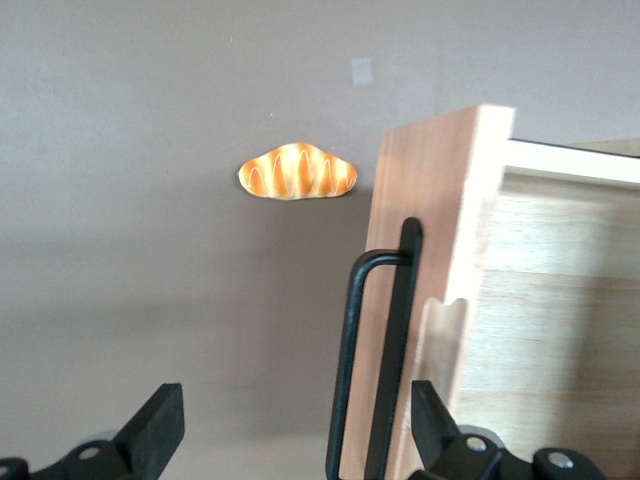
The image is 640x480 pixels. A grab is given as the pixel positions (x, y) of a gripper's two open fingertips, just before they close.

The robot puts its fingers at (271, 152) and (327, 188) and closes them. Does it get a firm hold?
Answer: No

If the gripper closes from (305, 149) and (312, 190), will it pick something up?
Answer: No

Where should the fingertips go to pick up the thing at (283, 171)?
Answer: [[295, 135], [301, 207]]

